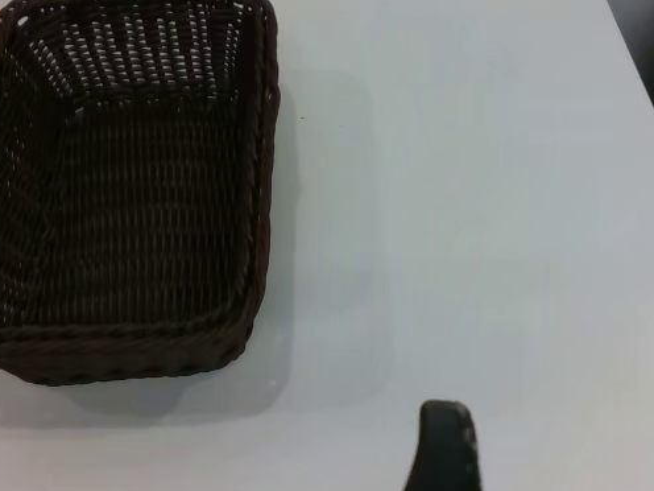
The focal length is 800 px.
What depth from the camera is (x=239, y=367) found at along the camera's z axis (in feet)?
1.665

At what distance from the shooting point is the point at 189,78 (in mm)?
636

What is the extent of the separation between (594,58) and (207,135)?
1.034 ft

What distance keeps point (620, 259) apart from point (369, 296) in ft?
0.563

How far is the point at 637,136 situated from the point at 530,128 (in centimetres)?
7.9

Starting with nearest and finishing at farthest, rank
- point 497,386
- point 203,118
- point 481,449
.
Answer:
point 481,449 < point 497,386 < point 203,118

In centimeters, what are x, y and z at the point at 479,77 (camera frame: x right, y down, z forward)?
(12.1, -13.4, 63.6)

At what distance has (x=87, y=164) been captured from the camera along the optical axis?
1.975ft

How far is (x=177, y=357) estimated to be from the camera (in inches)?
18.03

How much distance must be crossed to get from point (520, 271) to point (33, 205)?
0.336 m

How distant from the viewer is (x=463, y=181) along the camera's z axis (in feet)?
1.903

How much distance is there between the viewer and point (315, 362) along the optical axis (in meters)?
0.506

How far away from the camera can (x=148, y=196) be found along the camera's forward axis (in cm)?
58.4

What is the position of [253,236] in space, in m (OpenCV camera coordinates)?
(-0.042, -0.005, 0.456)

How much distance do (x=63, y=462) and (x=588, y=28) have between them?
0.516 m

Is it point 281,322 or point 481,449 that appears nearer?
point 481,449

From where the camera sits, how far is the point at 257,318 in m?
0.525

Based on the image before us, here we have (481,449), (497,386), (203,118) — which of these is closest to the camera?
(481,449)

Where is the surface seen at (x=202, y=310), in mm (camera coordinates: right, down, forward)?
(-82, 43, 531)

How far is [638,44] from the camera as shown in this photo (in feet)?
2.927

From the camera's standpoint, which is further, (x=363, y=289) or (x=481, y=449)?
(x=363, y=289)

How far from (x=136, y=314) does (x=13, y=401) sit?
0.290 feet

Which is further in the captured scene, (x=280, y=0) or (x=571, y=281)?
(x=280, y=0)
